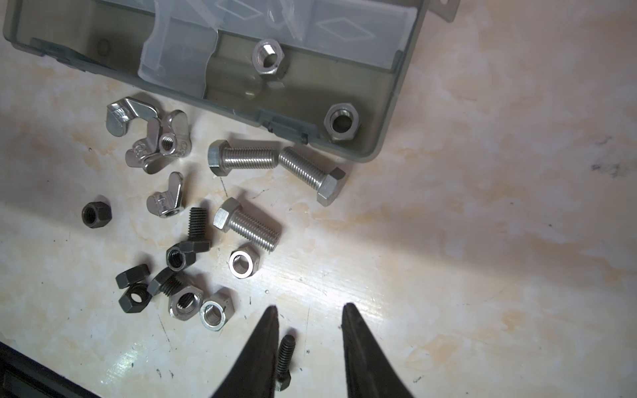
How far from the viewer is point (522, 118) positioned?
14.8 centimetres

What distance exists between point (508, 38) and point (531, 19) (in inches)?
0.66

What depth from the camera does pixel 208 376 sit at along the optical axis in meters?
0.201

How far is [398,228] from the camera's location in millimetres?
166

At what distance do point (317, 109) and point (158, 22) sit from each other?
0.372 ft

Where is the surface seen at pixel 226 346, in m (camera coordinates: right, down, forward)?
(-0.075, 0.126, 0.197)

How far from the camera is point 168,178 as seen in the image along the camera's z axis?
0.207 m

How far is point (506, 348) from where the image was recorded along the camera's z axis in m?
0.153

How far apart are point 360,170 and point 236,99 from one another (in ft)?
0.384

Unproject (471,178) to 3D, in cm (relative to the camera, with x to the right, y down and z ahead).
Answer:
(11.1, -1.0, 15.5)

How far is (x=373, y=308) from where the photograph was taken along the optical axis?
17.0cm

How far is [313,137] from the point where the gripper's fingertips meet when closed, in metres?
0.089

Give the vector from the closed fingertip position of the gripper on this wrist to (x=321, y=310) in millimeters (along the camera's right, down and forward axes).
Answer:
(7, 36, 83)

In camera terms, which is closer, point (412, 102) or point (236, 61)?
point (412, 102)

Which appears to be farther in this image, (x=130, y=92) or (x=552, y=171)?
(x=130, y=92)

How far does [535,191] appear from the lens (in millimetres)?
148

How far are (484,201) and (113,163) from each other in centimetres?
32.4

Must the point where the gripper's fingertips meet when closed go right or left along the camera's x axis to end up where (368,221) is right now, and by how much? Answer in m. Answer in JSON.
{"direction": "right", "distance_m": 0.042}

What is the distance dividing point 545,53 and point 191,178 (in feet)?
0.905

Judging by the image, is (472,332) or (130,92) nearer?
(472,332)

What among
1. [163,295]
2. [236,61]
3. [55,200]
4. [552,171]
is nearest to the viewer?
[552,171]

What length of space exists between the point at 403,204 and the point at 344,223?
0.148ft

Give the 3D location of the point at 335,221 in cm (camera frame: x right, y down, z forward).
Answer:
(1.8, 2.0, 17.5)

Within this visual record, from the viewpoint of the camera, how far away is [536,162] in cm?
14.7

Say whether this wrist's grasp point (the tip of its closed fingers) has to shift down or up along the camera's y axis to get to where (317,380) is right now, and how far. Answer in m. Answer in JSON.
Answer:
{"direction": "down", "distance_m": 0.089}

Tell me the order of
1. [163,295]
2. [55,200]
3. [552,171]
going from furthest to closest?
[55,200] → [163,295] → [552,171]

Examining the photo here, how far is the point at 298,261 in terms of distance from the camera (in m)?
0.182
